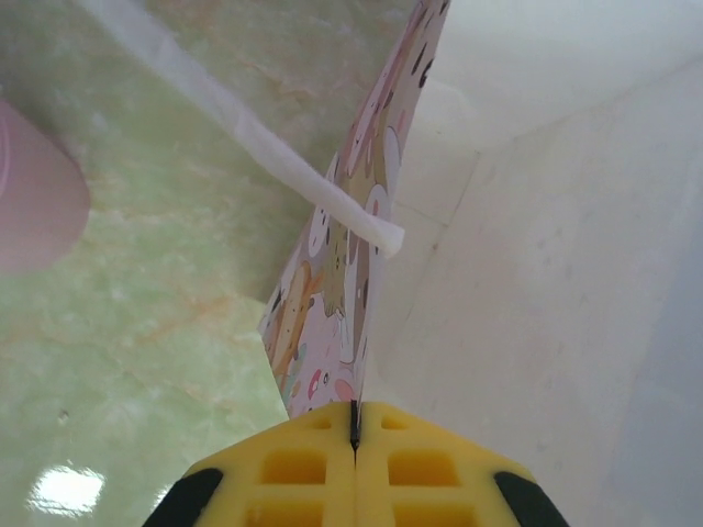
[request] Of the green marbled table @ <165, 362> and the pink cup @ <33, 198>, which sits deeper in the scene?
[reply] The green marbled table.
[request] Is the camera more than 20 cm away from the spot at <108, 58>? (yes/no)
[reply] Yes.
[request] What's the depth of the spot at <96, 64> in this frame? Give it in cm. Roughly is fine.
[reply] Roughly 33 cm.
[request] need distance the green marbled table @ <165, 362> to the spot at <96, 64>
Give it in cm. Roughly is fine.
[reply] Roughly 24 cm.
[request] Depth order question: does the spot at <48, 361> come after the spot at <354, 477> going away from the camera? (yes/no)
[reply] Yes.
[request] How far does the spot at <8, 273> lie from the point of view of this shot? Give it in cm. Roughly is fine.
[reply] Roughly 30 cm.
[request] Give me the range from the camera to the spot at <26, 363>. Give it in cm. Roughly is fine.
[reply] Roughly 31 cm.
